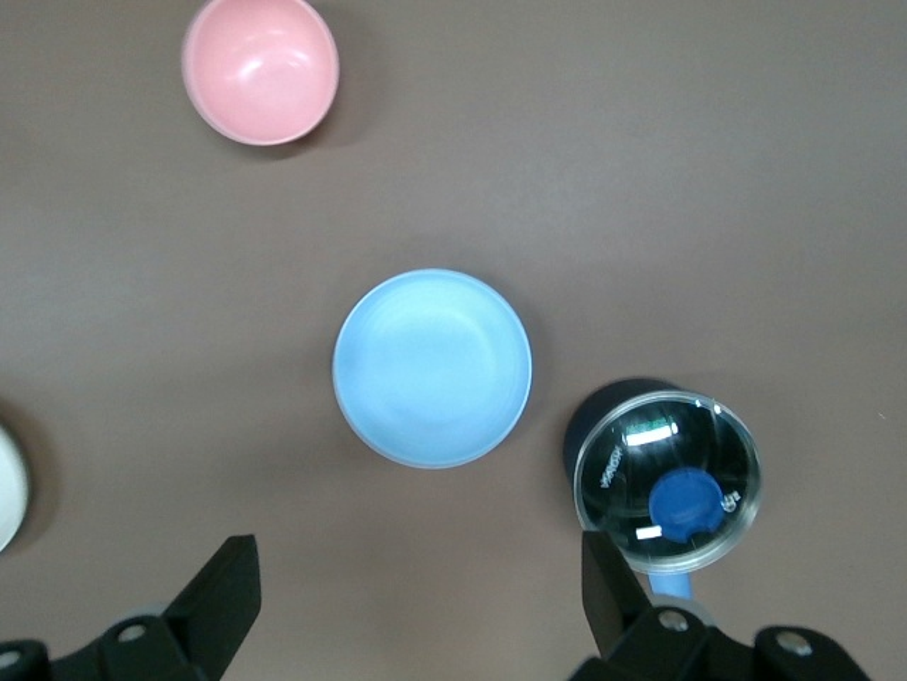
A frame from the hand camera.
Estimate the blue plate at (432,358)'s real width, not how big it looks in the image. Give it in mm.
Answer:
198 mm
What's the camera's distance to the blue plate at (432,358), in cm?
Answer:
56.9 cm
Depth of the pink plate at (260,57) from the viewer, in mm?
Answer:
528 mm
